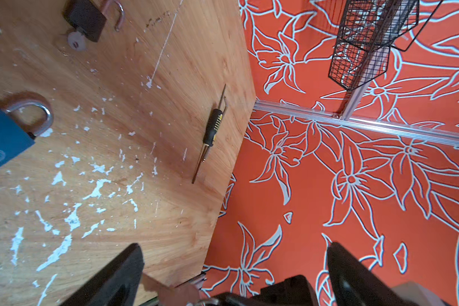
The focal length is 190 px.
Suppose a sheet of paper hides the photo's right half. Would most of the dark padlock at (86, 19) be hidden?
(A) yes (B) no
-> (B) no
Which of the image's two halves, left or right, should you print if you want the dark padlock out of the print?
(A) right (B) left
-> (A) right
